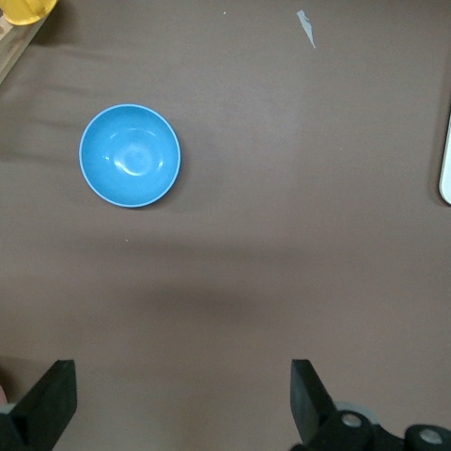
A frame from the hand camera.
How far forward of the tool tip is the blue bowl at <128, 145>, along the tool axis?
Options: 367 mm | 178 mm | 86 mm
367 mm
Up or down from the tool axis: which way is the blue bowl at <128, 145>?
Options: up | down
up
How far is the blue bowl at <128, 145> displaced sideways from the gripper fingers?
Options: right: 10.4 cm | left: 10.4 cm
left: 10.4 cm
